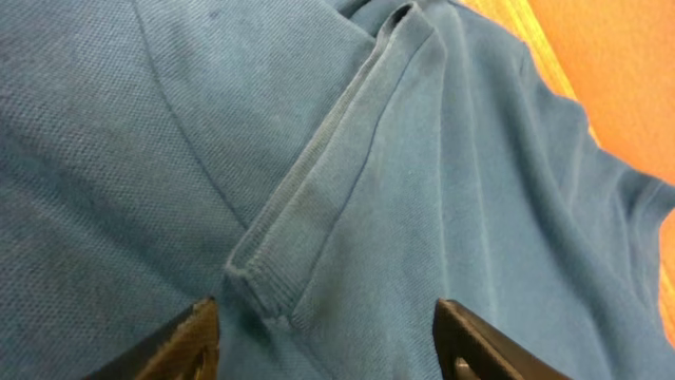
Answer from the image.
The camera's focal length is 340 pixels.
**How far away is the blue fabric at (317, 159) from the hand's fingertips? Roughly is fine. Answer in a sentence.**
The distance separating the blue fabric from the fingertips is 6 centimetres.

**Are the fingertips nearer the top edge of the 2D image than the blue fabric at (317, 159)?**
No.

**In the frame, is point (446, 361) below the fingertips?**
Yes.

